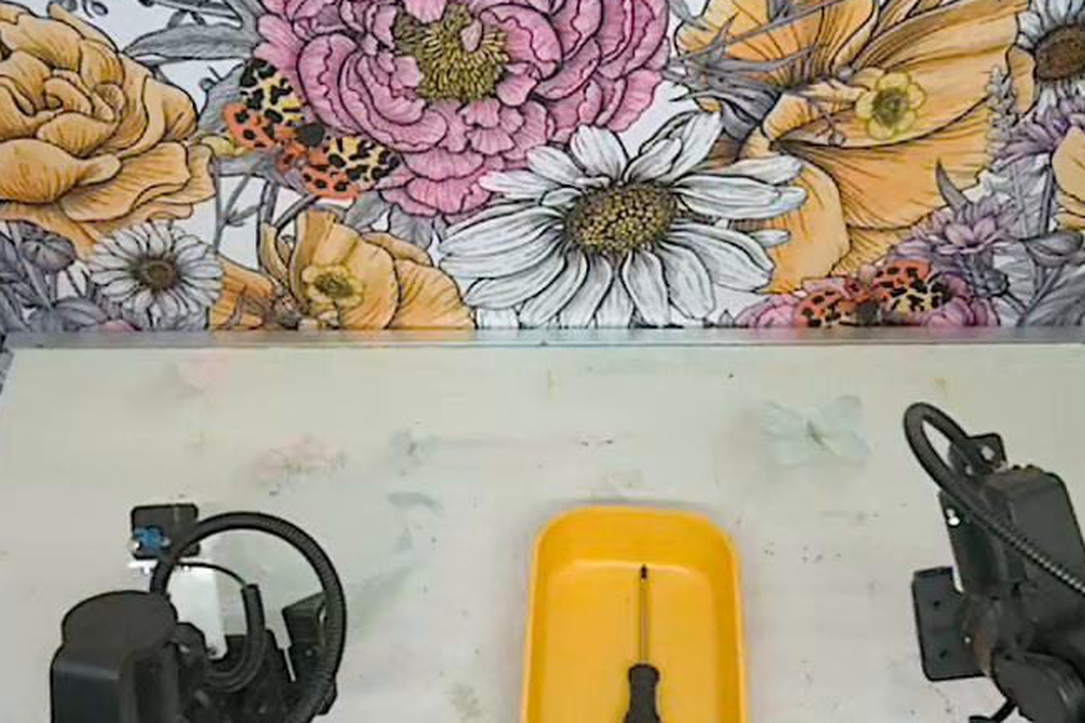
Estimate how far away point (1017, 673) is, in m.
0.633
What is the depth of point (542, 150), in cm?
111.1
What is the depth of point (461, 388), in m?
1.218
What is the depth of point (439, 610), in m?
1.045
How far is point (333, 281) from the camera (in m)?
1.234
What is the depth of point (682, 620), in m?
1.032
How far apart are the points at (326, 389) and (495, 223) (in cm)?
23.1
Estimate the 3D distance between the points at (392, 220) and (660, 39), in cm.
29.8
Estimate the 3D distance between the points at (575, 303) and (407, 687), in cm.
44.4
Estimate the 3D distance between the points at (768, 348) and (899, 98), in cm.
28.1
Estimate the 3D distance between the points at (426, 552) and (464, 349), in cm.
25.3
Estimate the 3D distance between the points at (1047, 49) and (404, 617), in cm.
70.8
